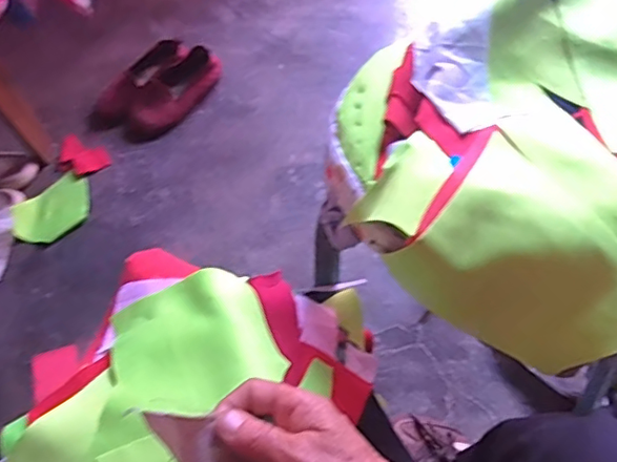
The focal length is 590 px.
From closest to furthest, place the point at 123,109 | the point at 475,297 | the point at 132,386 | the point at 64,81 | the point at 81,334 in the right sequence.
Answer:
1. the point at 475,297
2. the point at 132,386
3. the point at 81,334
4. the point at 123,109
5. the point at 64,81

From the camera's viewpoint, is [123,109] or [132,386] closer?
[132,386]

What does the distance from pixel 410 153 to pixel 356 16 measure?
33.55 inches

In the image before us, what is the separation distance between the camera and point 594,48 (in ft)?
1.658

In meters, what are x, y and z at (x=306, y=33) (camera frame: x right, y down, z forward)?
(-0.004, -0.395, 1.184)

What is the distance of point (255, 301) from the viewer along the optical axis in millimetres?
512

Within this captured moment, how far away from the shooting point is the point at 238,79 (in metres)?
1.128

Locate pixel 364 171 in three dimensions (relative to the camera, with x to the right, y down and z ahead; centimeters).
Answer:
(4.5, -4.8, 48.1)

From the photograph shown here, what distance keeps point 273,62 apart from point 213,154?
242mm

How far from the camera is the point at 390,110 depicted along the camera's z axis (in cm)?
49.1

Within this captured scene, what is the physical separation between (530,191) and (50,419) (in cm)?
40.5

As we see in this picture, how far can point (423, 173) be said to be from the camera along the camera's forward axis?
44.9 centimetres

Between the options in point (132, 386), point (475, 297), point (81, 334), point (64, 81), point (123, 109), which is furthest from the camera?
point (64, 81)

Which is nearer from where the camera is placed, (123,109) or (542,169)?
(542,169)

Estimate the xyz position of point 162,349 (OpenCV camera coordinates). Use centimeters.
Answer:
(-11.9, 9.6, 48.4)

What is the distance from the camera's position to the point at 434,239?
1.370 ft

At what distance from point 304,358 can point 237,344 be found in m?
0.058

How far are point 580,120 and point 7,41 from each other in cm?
105.5

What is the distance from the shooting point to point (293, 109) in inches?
42.40

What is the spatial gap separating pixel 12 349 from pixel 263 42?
716mm

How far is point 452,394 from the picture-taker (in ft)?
2.588

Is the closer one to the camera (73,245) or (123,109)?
(73,245)

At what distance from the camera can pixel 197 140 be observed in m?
1.059
